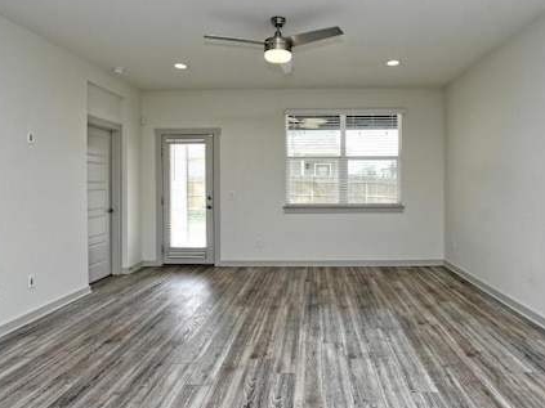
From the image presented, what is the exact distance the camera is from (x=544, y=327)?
2.89m

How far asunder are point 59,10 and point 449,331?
13.8ft

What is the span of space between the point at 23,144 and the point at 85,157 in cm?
89

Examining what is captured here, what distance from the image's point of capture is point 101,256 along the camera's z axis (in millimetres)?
5220

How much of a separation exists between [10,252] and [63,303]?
0.88 meters

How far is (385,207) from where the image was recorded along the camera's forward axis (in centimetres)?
537

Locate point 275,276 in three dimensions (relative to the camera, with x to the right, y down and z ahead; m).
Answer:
(0.07, 0.97, 5.08)

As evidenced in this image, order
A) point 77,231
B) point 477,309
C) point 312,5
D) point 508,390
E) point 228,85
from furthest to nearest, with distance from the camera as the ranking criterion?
point 228,85 > point 77,231 > point 477,309 > point 312,5 > point 508,390

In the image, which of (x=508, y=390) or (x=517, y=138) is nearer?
(x=508, y=390)

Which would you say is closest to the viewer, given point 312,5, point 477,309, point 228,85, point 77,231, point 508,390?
point 508,390

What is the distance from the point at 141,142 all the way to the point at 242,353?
4027 millimetres

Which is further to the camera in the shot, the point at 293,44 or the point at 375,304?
the point at 375,304

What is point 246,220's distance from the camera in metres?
5.68

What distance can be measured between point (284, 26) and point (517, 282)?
329 centimetres

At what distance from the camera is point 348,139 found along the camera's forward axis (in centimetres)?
544

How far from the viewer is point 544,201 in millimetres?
2864

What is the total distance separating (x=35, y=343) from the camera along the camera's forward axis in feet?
10.6

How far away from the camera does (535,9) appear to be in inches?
105

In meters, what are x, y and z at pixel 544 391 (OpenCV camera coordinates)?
(1.61, 1.11, 2.06)

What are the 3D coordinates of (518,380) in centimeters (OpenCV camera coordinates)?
(155, 110, 220)

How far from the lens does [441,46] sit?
11.7 feet

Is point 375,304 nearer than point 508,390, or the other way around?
point 508,390

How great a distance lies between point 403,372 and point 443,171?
370cm
